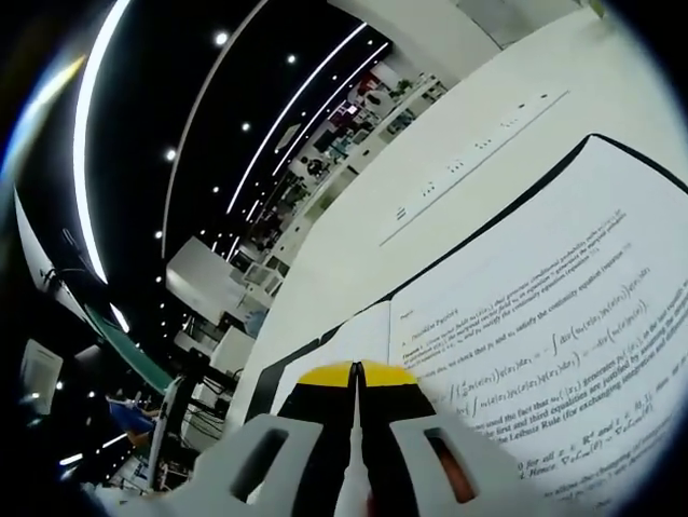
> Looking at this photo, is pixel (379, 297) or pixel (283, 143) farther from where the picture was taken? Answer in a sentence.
My answer is pixel (283, 143).
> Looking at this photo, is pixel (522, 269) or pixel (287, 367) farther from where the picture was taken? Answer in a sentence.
My answer is pixel (287, 367).
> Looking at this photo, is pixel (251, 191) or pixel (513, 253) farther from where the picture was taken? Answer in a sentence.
My answer is pixel (251, 191).
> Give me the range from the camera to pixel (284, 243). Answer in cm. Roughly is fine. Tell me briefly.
Roughly 272 centimetres.
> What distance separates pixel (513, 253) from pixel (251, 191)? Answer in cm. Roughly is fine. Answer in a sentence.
The distance is about 589 centimetres.
